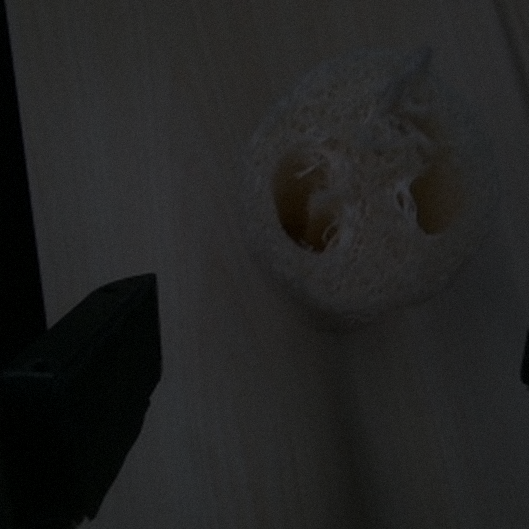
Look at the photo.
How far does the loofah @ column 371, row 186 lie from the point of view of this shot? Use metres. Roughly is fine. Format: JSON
{"value_m": 0.11}

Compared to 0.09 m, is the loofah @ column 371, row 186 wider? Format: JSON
{"value": false}

